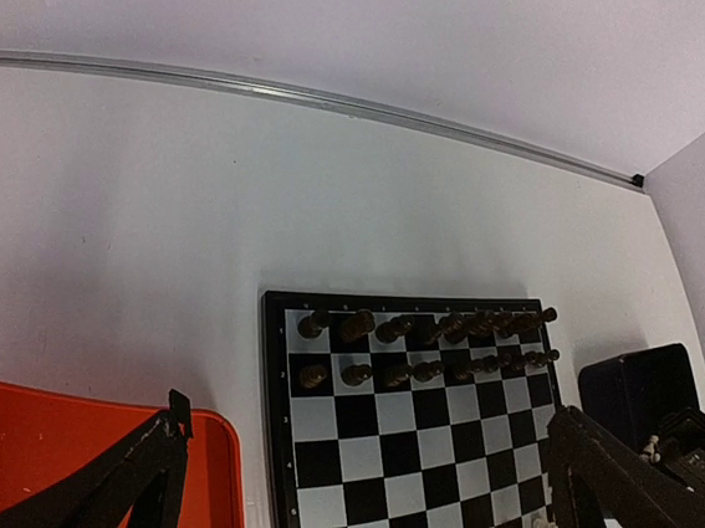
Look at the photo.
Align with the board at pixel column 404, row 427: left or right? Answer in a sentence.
To center on the board at pixel column 404, row 427, the arm must translate right.
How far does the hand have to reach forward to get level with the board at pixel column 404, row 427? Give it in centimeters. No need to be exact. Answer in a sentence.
The board at pixel column 404, row 427 lies ahead of the gripper tips, along the gripper axis, by 14 cm.
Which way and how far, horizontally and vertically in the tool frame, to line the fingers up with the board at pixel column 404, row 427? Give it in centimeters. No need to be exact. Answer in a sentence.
In the gripper's own frame, pointing the fingers straight at the board at pixel column 404, row 427 calls for a shift of 3 cm right and 18 cm down.
